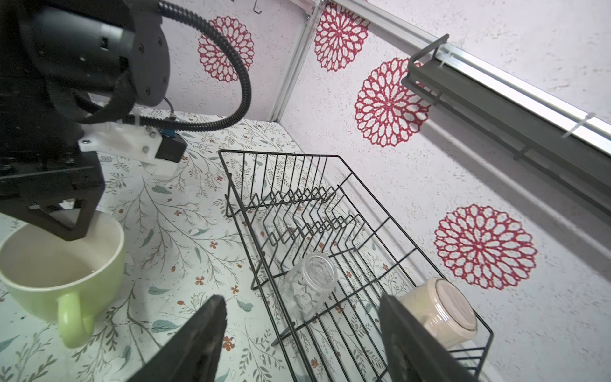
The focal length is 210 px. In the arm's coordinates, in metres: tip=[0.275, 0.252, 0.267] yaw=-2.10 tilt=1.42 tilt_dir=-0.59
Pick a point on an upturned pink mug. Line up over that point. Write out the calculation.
Upturned pink mug: pixel (439, 310)
Where the gripper would land: below the image
Offset right in the image ≈ 0.275 m
Offset up in the image ≈ 0.103 m
Image right, in the arm's axes = (cos(yaw), sin(yaw)) = (cos(-2.10), sin(-2.10)) = (-0.505, -0.863)
Image up, in the arm's axes = (-sin(yaw), cos(yaw)) = (0.863, -0.505)
Move = offset right × image right + offset up × image up = 0.275 × (-0.505, -0.863) + 0.103 × (0.863, -0.505) = (-0.050, -0.289) m
Goal = tip + move = (0.275, 0.252) + (-0.050, -0.289) = (0.225, -0.037) m
Distance to move = √((-0.050)² + (-0.289)²) = 0.293 m
Already lined up (within 0.02 m)? 0.293 ≥ 0.02, so no
